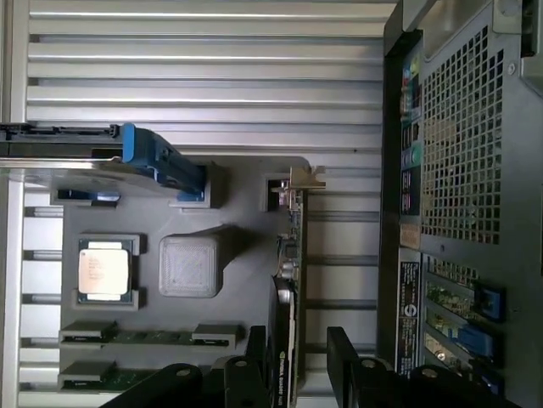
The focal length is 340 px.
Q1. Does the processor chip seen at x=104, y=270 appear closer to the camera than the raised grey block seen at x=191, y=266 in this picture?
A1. No.

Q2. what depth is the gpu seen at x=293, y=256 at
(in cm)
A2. It's roughly 22.4 centimeters from the lens.

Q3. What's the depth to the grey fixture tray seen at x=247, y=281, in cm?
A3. Somewhere near 29.4 centimeters.

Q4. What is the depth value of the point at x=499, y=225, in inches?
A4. That's 6.1 inches.

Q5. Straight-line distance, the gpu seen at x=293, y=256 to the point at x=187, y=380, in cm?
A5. That's roughly 14.3 centimeters.

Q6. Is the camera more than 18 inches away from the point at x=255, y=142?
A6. No.

